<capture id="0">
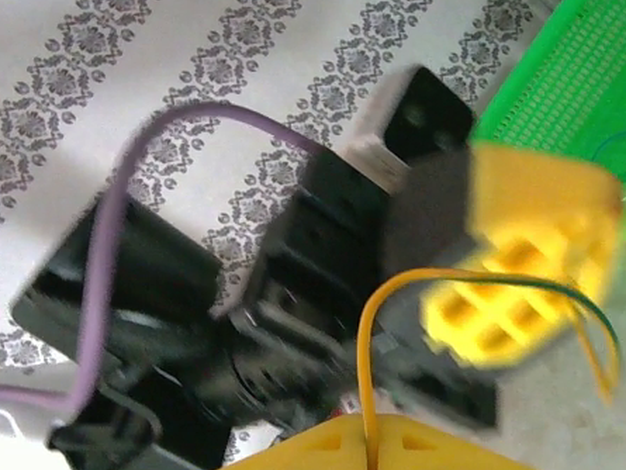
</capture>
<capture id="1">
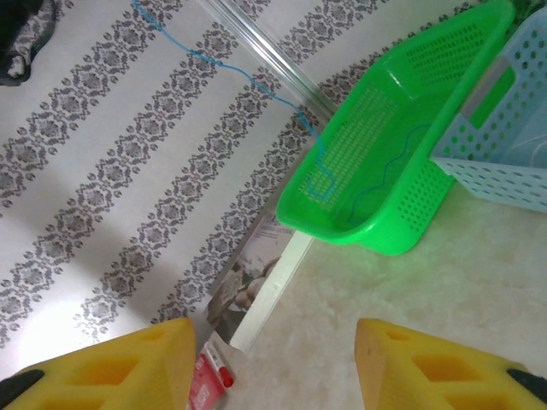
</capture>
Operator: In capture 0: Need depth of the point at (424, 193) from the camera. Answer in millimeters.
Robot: 166 millimeters
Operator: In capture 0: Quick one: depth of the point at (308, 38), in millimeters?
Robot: 711 millimeters
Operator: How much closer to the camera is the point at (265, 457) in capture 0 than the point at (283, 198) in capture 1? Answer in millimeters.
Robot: 491 millimeters
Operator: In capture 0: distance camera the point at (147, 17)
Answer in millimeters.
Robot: 670 millimeters
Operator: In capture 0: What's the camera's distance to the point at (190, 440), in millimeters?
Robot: 248 millimeters
